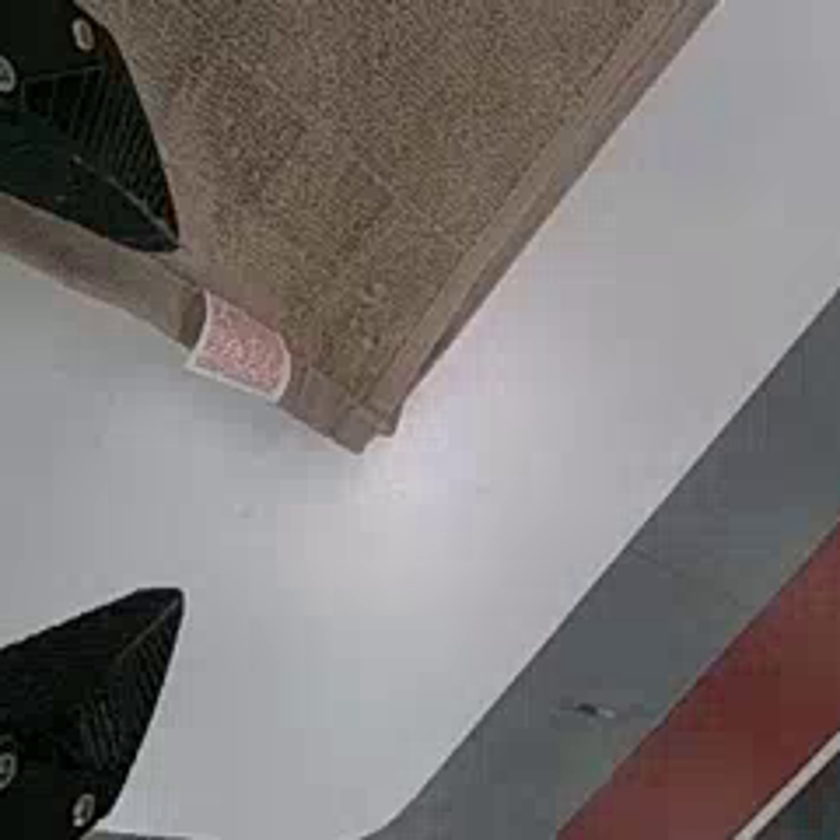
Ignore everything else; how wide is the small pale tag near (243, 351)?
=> ~19 millimetres.
